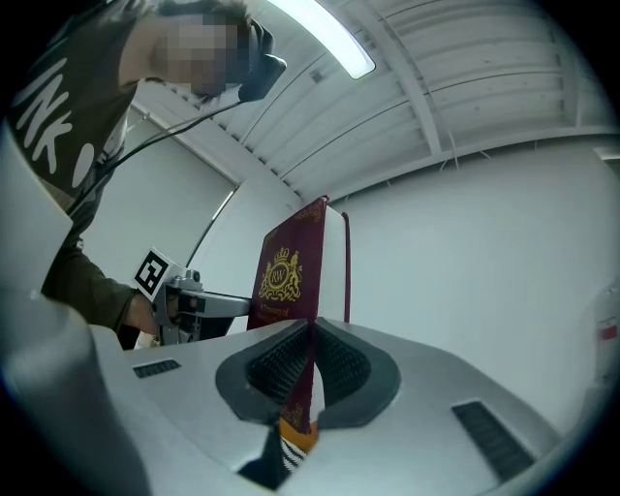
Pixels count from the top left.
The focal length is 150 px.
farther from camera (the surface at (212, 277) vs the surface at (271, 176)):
The surface at (271, 176).
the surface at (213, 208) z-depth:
4.8 feet.
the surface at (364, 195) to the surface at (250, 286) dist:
5.4 feet.
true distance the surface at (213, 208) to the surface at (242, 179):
1.6 feet.
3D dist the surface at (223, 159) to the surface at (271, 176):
2.1 feet.
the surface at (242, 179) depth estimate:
5.3 feet.
